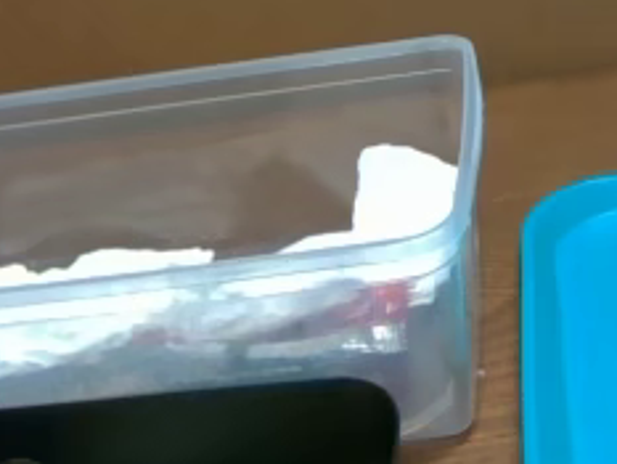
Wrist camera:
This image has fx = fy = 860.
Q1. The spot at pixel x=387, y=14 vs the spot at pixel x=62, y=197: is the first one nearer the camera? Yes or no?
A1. no

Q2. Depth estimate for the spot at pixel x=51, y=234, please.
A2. 51.9 cm

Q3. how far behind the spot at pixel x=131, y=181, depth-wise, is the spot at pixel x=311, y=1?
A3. 12.2 cm

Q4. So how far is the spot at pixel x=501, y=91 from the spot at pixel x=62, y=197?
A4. 29.4 cm

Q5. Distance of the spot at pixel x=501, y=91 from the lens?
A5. 59.5 cm

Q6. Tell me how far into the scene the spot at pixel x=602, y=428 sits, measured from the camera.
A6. 30.8 cm

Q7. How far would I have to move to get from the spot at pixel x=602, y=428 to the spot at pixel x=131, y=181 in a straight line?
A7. 29.0 cm

